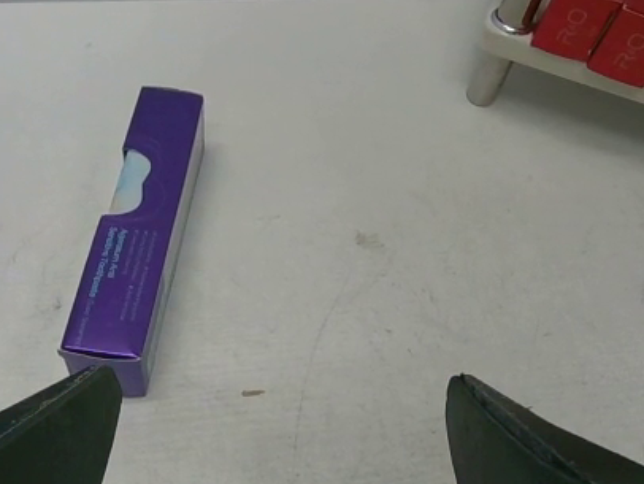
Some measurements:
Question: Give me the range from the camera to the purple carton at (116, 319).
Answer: Approximately 30.4 centimeters.

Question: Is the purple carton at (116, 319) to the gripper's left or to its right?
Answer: I'd say left.

